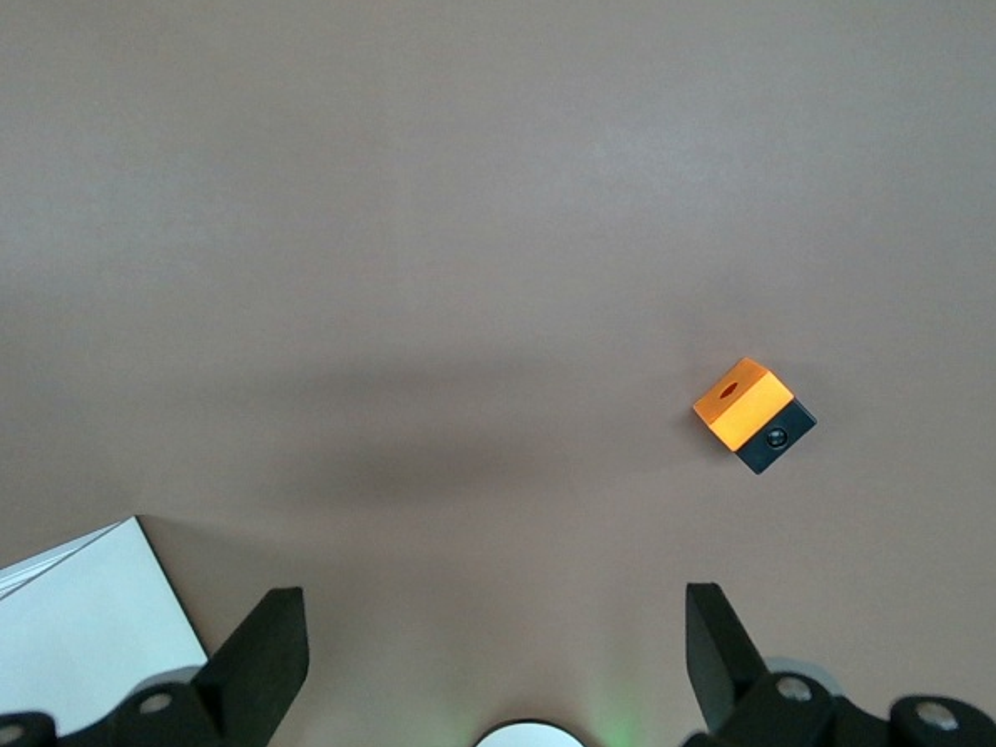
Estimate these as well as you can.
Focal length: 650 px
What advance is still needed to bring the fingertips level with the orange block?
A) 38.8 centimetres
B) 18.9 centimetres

A)

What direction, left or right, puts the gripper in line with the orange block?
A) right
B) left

A)

